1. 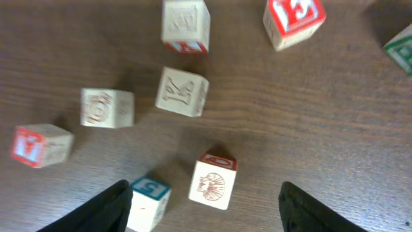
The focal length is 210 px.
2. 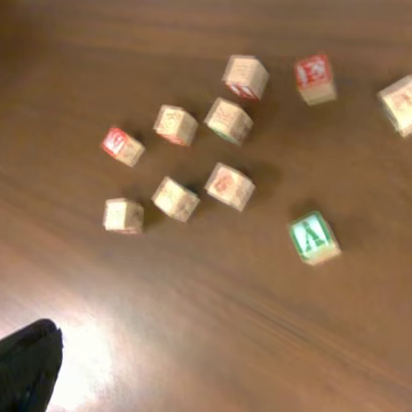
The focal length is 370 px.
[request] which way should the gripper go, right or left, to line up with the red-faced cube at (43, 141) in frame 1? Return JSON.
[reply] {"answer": "left"}
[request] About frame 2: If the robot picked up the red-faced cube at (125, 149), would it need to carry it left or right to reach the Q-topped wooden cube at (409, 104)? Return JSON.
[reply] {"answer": "right"}
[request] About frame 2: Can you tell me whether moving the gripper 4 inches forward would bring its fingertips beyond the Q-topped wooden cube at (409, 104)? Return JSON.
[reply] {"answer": false}
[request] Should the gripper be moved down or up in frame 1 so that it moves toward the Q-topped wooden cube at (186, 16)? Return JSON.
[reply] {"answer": "up"}
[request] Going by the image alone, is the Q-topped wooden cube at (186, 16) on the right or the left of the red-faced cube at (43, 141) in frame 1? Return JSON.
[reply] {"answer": "right"}
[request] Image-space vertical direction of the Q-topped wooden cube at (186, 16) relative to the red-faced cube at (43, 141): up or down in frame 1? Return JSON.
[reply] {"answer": "up"}
